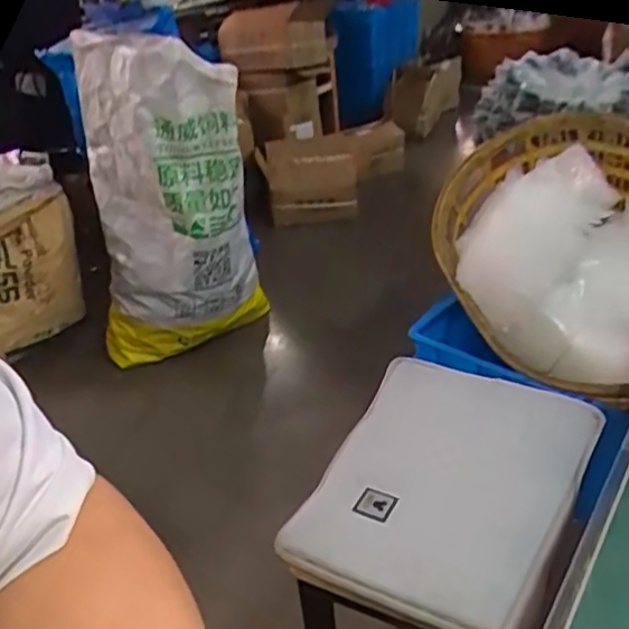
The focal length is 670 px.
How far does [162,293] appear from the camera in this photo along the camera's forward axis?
174.8 centimetres

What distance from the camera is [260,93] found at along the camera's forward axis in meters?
2.528

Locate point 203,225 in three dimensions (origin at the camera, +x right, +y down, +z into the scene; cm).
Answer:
(-26.9, -21.5, 162.3)

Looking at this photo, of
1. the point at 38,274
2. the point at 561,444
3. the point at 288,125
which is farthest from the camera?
the point at 288,125

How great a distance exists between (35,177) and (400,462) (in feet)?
4.727

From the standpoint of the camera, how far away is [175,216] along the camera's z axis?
1.626 m

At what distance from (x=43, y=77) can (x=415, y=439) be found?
5.863ft

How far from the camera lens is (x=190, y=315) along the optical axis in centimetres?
176.5

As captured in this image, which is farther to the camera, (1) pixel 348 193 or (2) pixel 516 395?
(1) pixel 348 193

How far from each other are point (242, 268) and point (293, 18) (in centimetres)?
119.4

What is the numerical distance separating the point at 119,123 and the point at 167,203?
218 millimetres

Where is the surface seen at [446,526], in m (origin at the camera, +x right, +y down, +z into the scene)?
(0.165, 0.267, 0.845)

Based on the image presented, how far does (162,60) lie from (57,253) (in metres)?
0.631

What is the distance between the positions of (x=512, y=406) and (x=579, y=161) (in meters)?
0.516

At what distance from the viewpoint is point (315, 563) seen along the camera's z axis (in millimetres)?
655

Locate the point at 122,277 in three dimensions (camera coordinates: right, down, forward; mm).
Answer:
(-510, -100, 1786)

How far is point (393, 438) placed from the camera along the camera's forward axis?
2.893ft

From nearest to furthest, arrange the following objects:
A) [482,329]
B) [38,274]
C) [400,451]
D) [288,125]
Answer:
[400,451] → [482,329] → [38,274] → [288,125]

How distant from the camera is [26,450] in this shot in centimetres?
28.9

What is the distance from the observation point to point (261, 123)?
2535mm

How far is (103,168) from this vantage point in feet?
5.457

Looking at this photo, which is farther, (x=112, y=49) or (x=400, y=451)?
(x=112, y=49)

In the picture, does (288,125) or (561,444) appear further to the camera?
(288,125)
